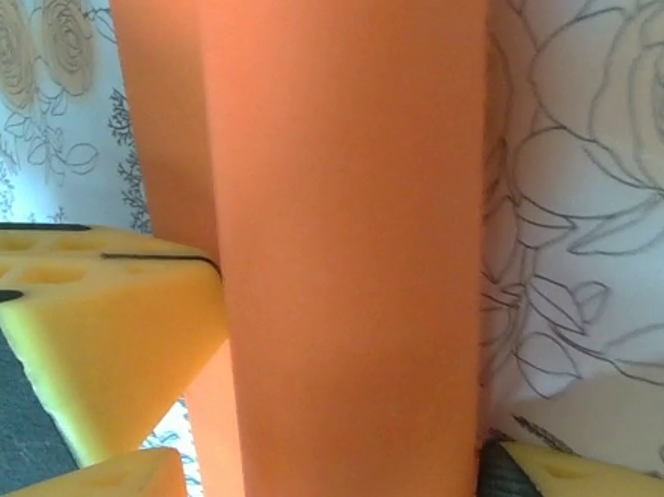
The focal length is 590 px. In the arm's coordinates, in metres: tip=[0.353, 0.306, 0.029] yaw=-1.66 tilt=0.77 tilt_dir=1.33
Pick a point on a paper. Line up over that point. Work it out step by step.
Paper: at (341, 263)
Spot straight below the gripper: (337, 470)
Offset right in the image ~ 0.006 m
Offset up in the image ~ 0.038 m
Image right, in the arm's axes = (cos(yaw), sin(yaw)) = (cos(-1.66), sin(-1.66)) = (-0.089, -0.996)
Image up, in the arm's axes = (-sin(yaw), cos(yaw)) = (0.996, -0.089)
Move = offset right * image right + offset up * image up = 0.006 * (-0.089, -0.996) + 0.038 * (0.996, -0.089) = (0.037, -0.009) m
Target = tip + move = (0.353, 0.306) + (0.037, -0.009) = (0.390, 0.297) m
Length of the move = sqrt(0.037**2 + (-0.009)**2) = 0.038 m
Lined up to begin with (within 0.02 m)? 0.038 >= 0.02, so no
